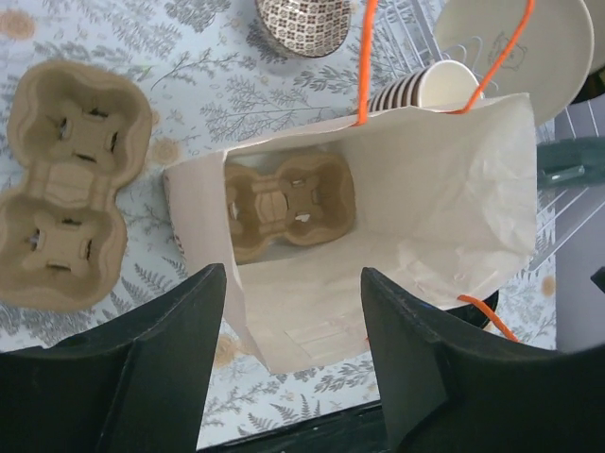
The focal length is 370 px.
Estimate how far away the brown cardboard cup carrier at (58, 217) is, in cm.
31.9
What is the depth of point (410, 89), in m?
0.35
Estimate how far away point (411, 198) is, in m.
0.35
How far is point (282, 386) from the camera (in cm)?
47.4
